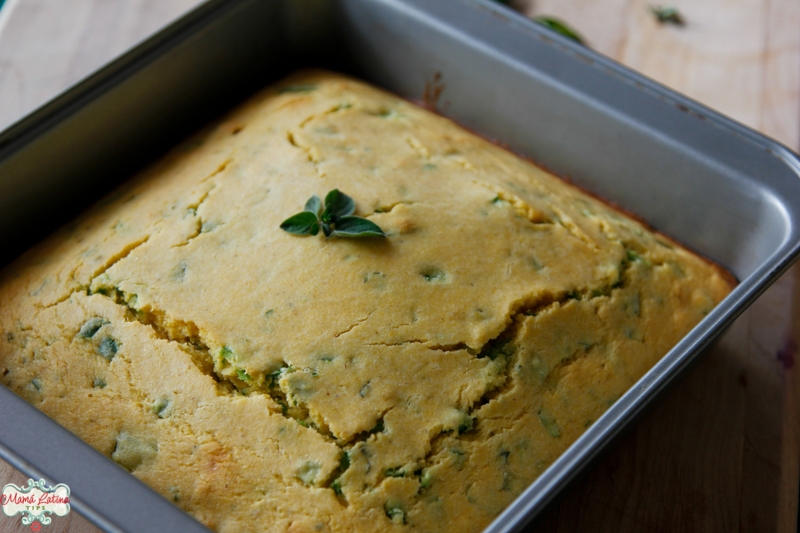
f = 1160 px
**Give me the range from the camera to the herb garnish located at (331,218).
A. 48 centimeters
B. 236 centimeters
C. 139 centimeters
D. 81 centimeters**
A.

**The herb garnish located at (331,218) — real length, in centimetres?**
4 centimeters

